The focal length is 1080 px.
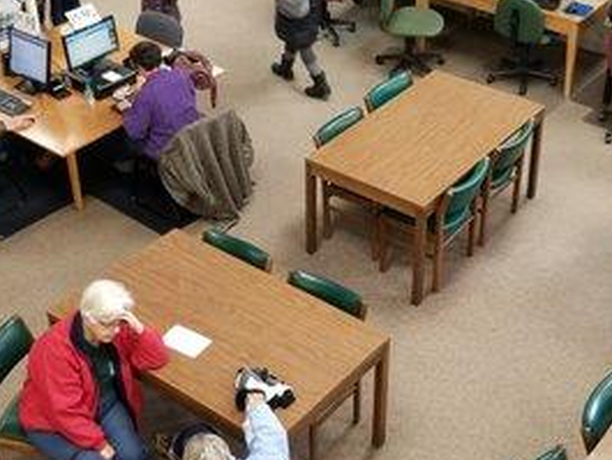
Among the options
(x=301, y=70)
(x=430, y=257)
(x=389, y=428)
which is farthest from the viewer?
(x=301, y=70)

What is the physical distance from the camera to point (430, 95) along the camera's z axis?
671 centimetres

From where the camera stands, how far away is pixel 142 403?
16.8 ft

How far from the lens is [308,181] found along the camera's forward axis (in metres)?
6.31

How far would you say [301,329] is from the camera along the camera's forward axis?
4.84 meters

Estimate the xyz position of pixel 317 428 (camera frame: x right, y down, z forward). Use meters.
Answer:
(0.06, 0.96, 5.28)

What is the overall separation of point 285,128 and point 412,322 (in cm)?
234

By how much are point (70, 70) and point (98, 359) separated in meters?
3.01

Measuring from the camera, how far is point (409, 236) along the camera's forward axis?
6.55m

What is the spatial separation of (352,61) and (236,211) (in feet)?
8.21

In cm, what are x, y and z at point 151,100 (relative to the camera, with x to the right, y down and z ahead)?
(-91, -77, 650)

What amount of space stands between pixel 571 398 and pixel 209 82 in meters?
3.27

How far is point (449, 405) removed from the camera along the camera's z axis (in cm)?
551

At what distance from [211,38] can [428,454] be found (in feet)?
16.4

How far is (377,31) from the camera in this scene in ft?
30.7

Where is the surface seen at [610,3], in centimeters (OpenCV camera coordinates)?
(236, -176, 815)

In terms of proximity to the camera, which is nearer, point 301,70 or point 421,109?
point 421,109

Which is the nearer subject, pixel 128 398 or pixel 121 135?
pixel 128 398

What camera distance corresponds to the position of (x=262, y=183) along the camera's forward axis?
7277 millimetres

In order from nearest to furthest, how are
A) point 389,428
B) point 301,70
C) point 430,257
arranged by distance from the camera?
point 389,428 < point 430,257 < point 301,70

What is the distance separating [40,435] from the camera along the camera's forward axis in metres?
4.65

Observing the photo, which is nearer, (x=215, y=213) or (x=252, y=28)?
(x=215, y=213)

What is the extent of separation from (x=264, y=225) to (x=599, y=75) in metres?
3.39
